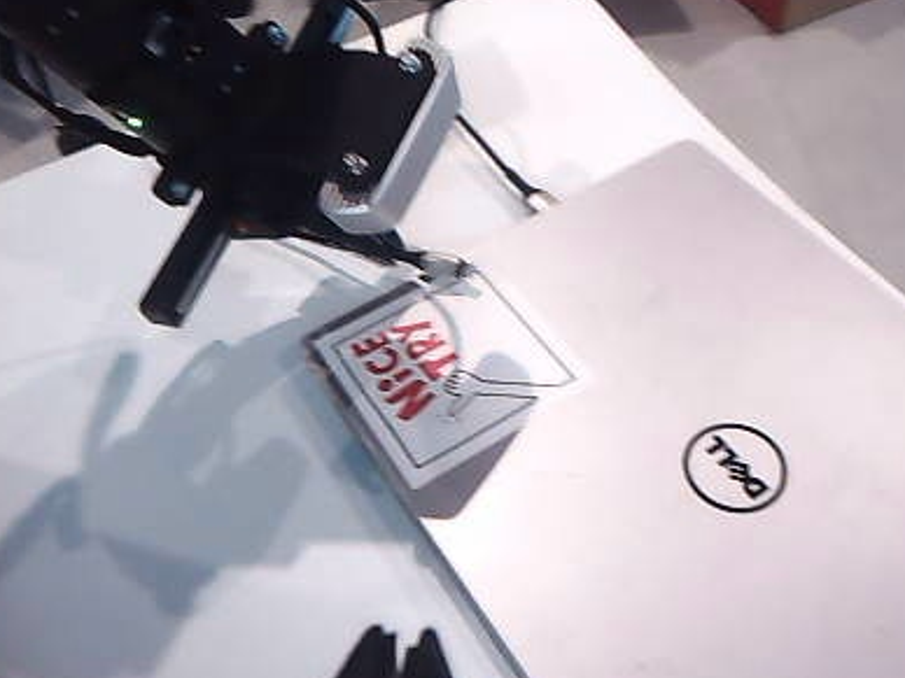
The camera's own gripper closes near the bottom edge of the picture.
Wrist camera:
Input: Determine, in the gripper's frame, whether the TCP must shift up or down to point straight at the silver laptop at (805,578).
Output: Down.
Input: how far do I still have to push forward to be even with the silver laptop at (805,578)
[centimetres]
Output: 20.9 centimetres.
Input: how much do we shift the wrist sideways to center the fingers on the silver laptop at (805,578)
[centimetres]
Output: 11.3 centimetres to the right.
